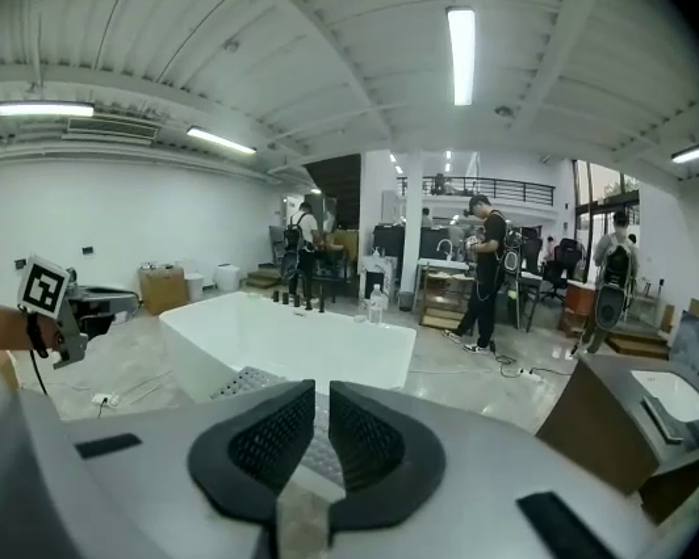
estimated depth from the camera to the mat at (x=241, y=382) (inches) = 21.6
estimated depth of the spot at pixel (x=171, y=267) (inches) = 94.4
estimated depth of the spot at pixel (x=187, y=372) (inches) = 33.7
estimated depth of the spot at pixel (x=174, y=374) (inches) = 42.9
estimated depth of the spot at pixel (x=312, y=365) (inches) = 48.5
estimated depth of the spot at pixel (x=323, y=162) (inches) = 145.9
